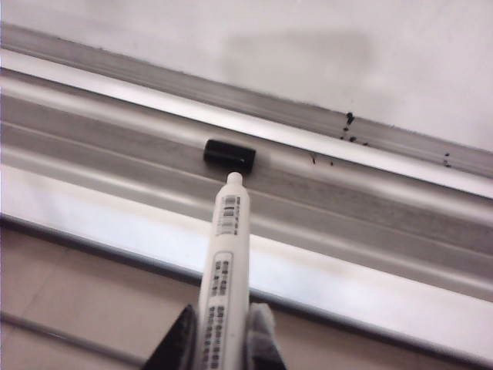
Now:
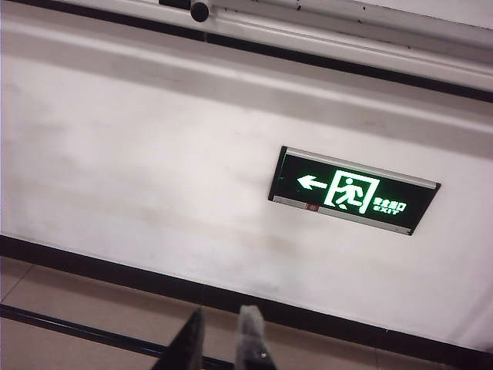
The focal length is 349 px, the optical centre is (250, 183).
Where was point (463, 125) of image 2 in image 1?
out of view
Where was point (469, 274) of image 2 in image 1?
out of view
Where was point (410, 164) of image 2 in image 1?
out of view
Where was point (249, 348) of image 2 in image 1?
on the gripper
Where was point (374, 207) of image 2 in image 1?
hidden
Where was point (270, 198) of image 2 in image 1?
hidden
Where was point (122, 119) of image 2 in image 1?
hidden
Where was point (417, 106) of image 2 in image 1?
out of view
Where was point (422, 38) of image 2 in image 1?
out of view
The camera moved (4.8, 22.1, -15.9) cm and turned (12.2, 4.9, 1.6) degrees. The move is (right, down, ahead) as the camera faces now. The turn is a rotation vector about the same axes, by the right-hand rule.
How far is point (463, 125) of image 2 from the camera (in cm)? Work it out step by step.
Same point in image 1: out of view, so can't triangulate
Estimated depth: about 68.5 cm
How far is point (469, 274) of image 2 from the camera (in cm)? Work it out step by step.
Same point in image 1: out of view, so can't triangulate
Estimated depth: about 90.3 cm
